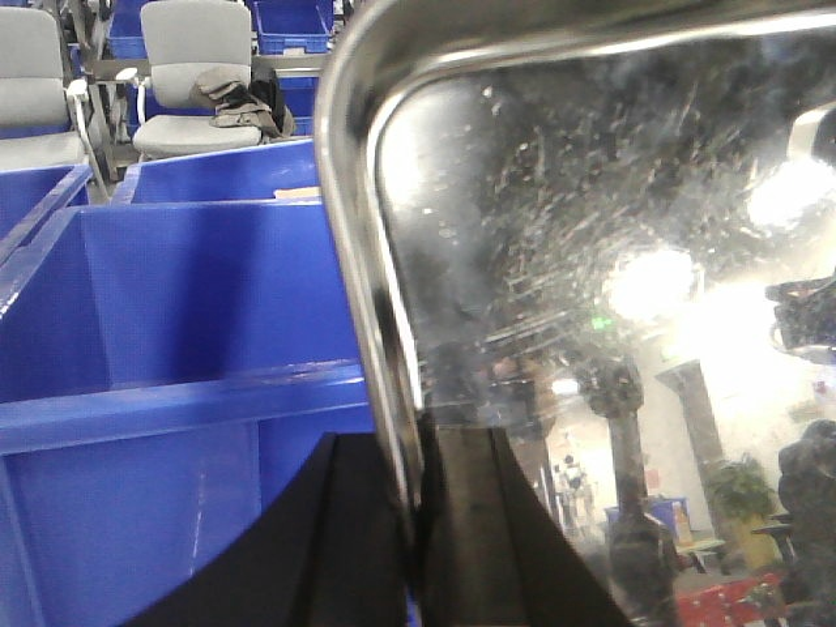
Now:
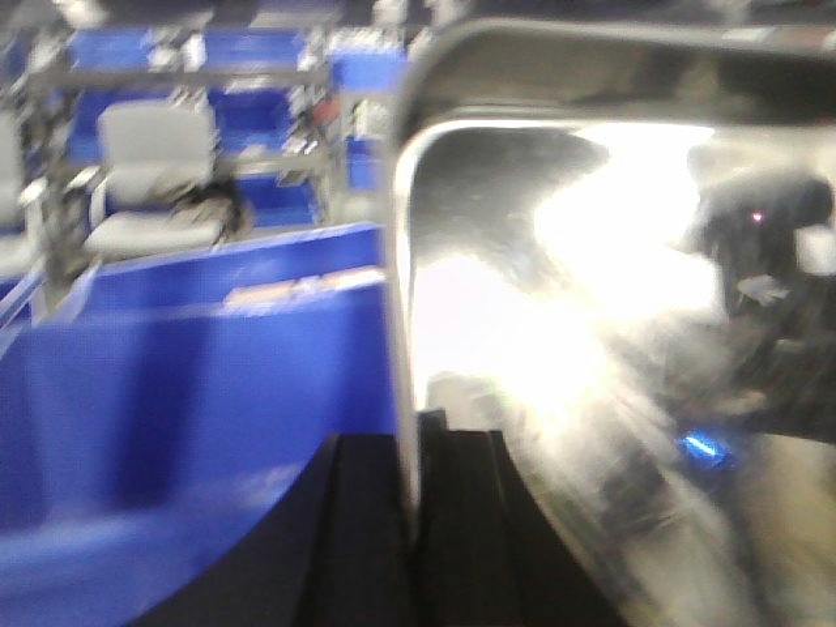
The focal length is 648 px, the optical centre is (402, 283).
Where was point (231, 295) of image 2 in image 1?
[278, 193]
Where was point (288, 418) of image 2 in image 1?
[334, 314]
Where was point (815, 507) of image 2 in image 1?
out of view
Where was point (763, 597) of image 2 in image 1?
out of view
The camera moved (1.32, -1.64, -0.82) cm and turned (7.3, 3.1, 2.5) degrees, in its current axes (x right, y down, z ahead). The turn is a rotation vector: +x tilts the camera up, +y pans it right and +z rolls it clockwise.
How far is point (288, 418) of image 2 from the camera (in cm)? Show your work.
In image 1: (334, 314)
Lens distortion: small
With the camera's turn undone = (334, 314) rotated by (-7.3, -3.1, -2.5) degrees = (300, 402)
Parallax in y = 402 − 418 = -16 px
Pixels from centre = 402 − 283 = 119 px
Depth = (focal length × move down − pixels from centre × move ahead) / parallax = (648 × (-1.64) − 119 × (-0.82)) / (-16) = (-1062.72 − (-97.58)) / (-16) = -965.14 / (-16) = 60.3 cm
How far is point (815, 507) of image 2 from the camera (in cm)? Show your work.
In image 1: out of view, so can't triangulate
Estimated depth ≈ 21.1 cm
